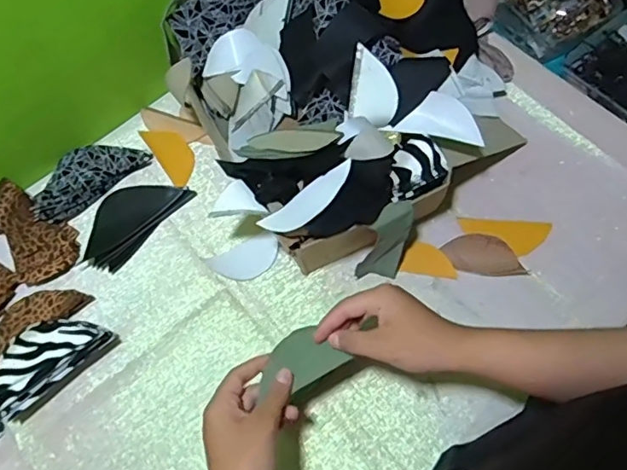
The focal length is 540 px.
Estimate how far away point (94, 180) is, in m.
0.684
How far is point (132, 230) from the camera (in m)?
0.668
